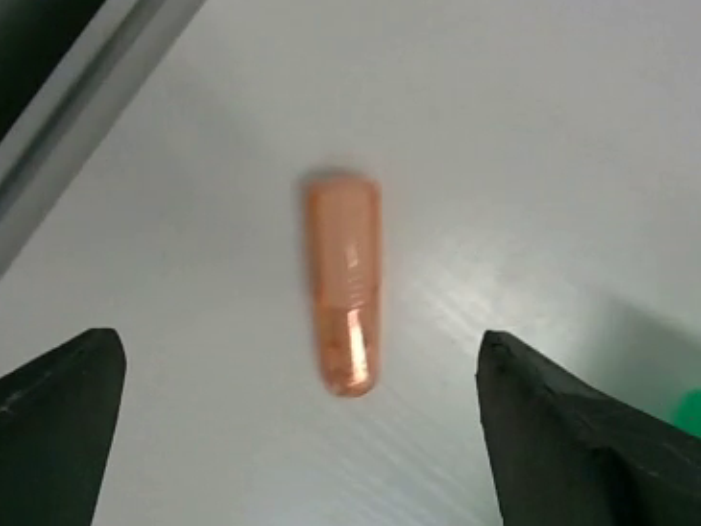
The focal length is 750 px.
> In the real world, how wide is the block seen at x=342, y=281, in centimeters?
2.8 centimeters
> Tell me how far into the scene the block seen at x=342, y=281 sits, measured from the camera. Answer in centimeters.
28.7 centimeters
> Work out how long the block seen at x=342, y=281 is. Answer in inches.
3.5 inches
